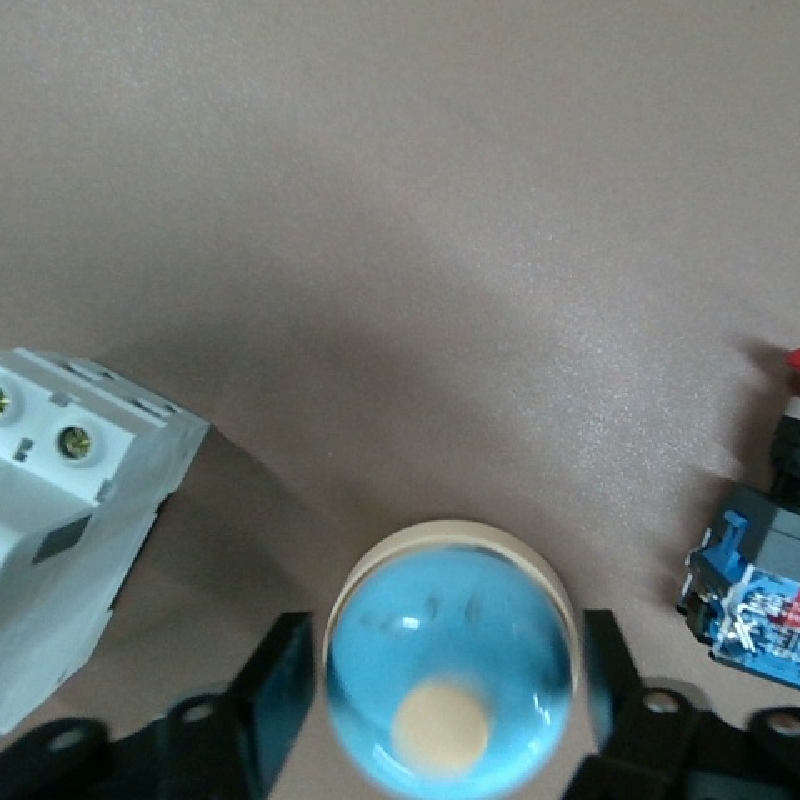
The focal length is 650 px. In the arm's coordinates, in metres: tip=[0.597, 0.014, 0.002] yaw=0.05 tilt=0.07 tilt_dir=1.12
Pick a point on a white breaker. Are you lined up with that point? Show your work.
White breaker: pixel (69, 454)
Going straight down, the gripper lands at: (446, 637)
Error right in the picture ≈ -0.071 m
Error up in the picture ≈ 0.053 m
Picture right, in the arm's axes = (cos(yaw), sin(yaw)) = (cos(0.05), sin(0.05)) = (0.999, 0.050)
Picture up, in the arm's axes = (-sin(yaw), cos(yaw)) = (-0.050, 0.999)
Move = error right × picture right + error up × picture up = -0.071 × (0.999, 0.050) + 0.053 × (-0.050, 0.999) = (-0.074, 0.049) m
New position = tip + move = (0.597, 0.014) + (-0.074, 0.049) = (0.523, 0.063) m
Distance to move = √((-0.074)² + 0.049²) = 0.089 m
Lined up (within 0.02 m)? 0.089 ≥ 0.02, so no
